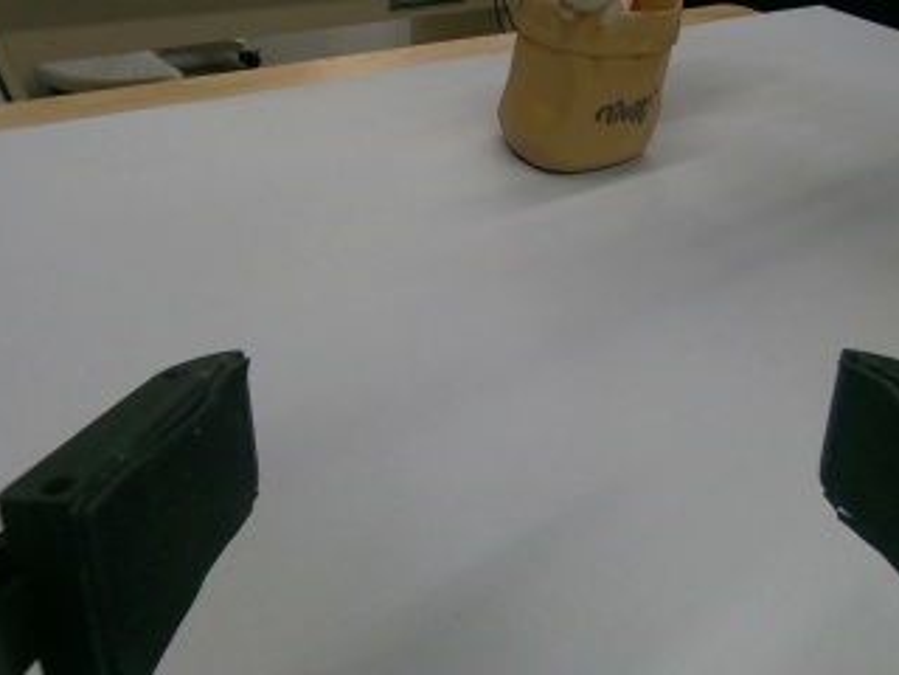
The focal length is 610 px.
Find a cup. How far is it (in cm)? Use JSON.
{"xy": [594, 85], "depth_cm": 28.5}
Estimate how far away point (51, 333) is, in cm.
21.2
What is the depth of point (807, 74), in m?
0.460
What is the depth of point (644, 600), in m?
0.154
